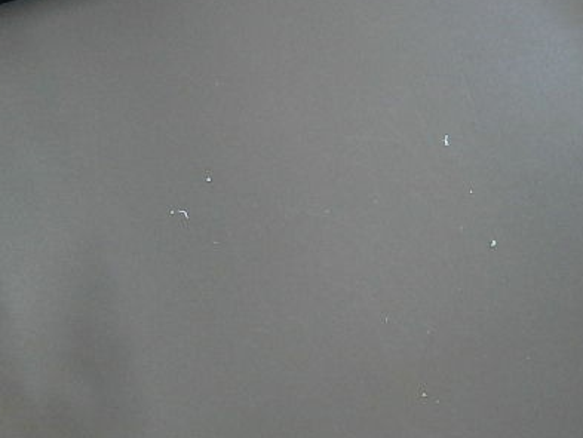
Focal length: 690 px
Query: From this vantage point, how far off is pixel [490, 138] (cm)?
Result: Around 41.3 cm.
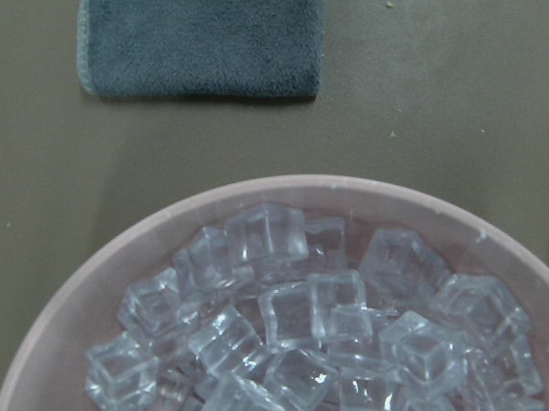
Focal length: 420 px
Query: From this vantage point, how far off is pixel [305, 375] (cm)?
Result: Around 17.7 cm.
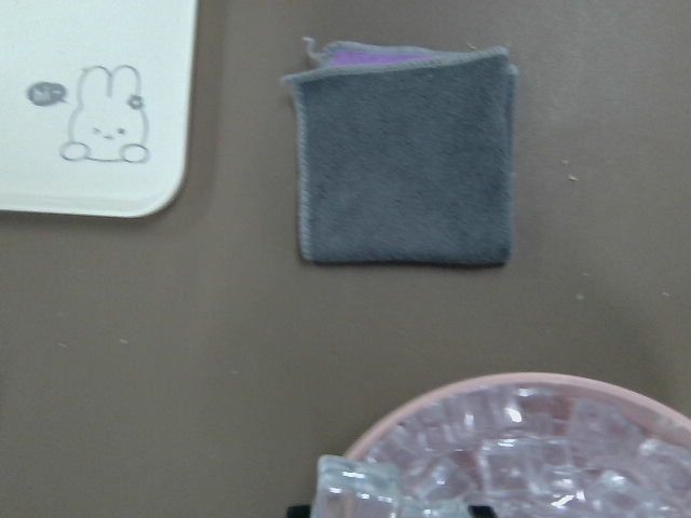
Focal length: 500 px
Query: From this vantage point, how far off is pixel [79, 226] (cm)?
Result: Around 32.4 cm.
